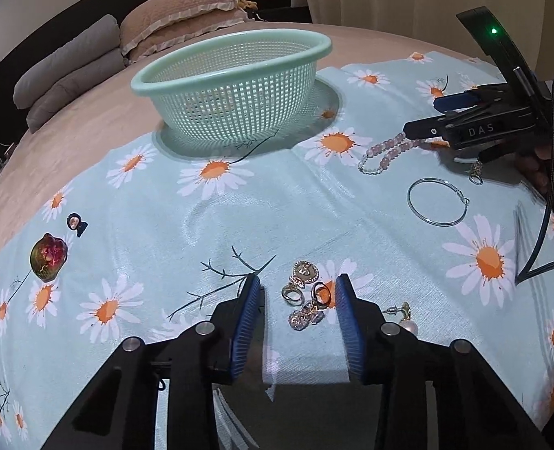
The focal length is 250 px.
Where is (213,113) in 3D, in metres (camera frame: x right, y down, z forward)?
(-0.051, -0.086, 0.177)

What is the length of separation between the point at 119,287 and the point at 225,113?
0.148 meters

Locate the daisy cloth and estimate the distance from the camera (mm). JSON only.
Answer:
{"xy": [254, 198], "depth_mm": 168}

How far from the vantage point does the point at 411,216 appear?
0.466 feet

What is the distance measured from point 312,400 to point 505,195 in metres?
0.198

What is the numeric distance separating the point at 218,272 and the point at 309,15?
6.227ft

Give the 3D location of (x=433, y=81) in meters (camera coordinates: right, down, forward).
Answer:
(0.223, -0.209, 0.268)

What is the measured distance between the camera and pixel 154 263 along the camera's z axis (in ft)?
0.476

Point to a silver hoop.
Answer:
[436, 200]

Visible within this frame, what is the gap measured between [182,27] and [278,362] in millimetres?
1450

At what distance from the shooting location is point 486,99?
0.508 feet

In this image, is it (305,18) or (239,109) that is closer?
(239,109)

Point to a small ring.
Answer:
(77,224)

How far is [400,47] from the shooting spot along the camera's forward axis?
1.355 feet

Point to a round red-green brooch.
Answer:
(47,256)

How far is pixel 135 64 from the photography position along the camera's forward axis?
0.813 metres

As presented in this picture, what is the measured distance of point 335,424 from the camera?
0.081 m

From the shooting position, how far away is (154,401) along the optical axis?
0.058 m

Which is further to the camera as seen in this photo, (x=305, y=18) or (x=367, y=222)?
(x=305, y=18)

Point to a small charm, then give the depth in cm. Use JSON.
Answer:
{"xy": [475, 173], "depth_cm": 15.6}

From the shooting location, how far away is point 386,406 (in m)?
0.047

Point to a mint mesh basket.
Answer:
[231,72]

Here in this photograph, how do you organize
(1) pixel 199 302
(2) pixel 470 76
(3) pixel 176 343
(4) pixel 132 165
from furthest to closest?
(2) pixel 470 76 → (4) pixel 132 165 → (1) pixel 199 302 → (3) pixel 176 343
